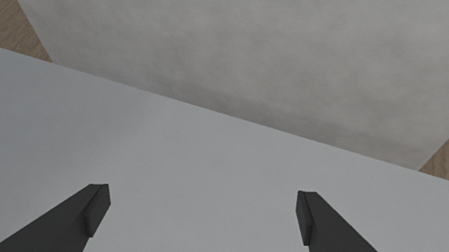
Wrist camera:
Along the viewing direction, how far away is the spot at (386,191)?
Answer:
Roughly 39.0 centimetres.
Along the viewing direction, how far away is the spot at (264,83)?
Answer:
Roughly 64.2 centimetres.
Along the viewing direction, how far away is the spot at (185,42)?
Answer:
Roughly 63.0 centimetres.
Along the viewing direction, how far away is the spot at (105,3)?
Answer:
Roughly 62.5 centimetres.
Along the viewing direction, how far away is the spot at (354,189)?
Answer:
Roughly 39.2 centimetres.
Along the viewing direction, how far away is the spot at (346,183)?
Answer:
Roughly 39.5 centimetres.
